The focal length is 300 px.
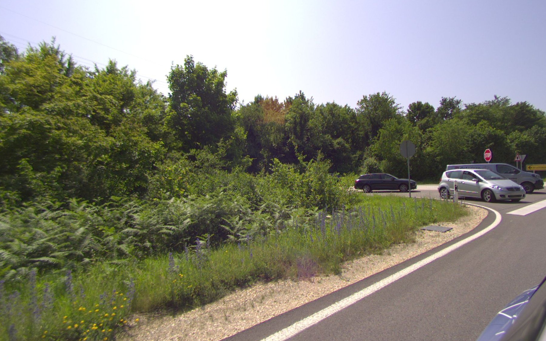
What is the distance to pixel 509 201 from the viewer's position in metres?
13.5

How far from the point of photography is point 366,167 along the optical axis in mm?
41772

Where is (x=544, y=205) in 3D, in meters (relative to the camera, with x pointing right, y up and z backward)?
(10.95, -1.34, -12.31)

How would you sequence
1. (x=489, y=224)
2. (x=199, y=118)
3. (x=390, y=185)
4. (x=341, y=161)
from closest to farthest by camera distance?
(x=489, y=224), (x=199, y=118), (x=390, y=185), (x=341, y=161)

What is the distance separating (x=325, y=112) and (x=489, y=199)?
38819 mm

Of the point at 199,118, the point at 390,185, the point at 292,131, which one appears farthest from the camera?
the point at 292,131

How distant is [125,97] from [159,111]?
188 cm

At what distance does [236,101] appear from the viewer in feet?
60.8

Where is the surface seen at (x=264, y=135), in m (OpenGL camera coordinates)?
(-1.24, 4.75, -41.71)

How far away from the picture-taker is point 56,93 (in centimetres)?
1063

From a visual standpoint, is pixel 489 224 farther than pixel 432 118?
No

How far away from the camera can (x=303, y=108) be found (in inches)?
1752

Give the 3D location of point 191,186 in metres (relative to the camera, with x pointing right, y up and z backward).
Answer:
(-2.77, -0.52, -10.10)

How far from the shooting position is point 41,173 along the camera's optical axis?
290 inches

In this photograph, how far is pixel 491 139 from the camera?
41.6 m

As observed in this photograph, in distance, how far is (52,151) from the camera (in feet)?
27.7

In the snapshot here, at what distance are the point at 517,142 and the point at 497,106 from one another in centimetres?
2458

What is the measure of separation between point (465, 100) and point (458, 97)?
1.67 m

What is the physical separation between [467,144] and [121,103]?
45.4m

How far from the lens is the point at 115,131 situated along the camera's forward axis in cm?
842

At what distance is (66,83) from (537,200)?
2043 centimetres

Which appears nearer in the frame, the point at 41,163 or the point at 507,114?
the point at 41,163

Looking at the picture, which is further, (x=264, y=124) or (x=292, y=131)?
(x=292, y=131)
